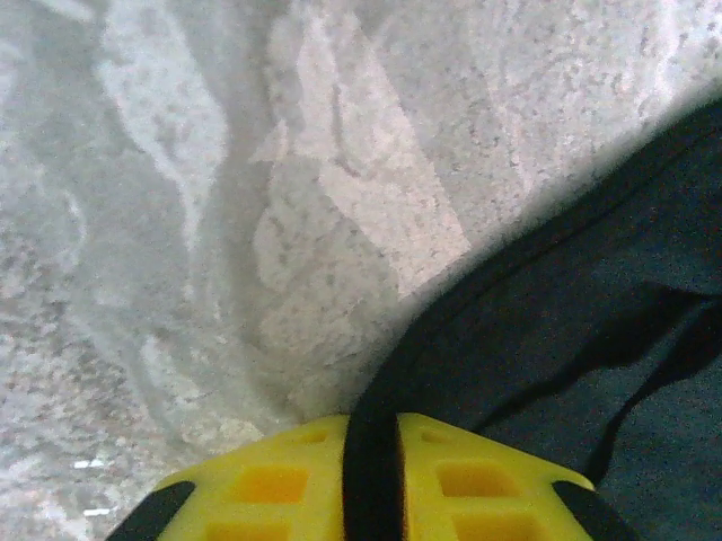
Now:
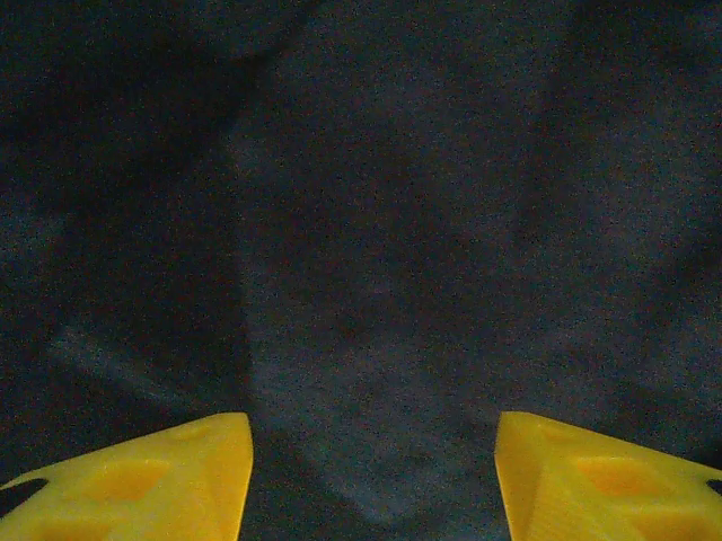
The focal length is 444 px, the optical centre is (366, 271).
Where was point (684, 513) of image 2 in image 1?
on the gripper
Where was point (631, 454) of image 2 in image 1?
on the gripper
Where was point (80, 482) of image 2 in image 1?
on the gripper
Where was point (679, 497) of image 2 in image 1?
on the gripper
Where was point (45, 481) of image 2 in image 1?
on the gripper
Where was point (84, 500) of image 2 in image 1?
on the gripper
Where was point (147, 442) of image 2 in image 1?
on the gripper
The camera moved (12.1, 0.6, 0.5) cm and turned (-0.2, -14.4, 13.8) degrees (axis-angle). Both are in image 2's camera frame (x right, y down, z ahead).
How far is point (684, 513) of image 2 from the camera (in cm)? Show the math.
Same point in image 1: it moves with the camera, so can't triangulate
Depth ~ 5.7 cm
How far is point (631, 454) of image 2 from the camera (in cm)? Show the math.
Same point in image 1: it moves with the camera, so can't triangulate
Depth ~ 7.0 cm
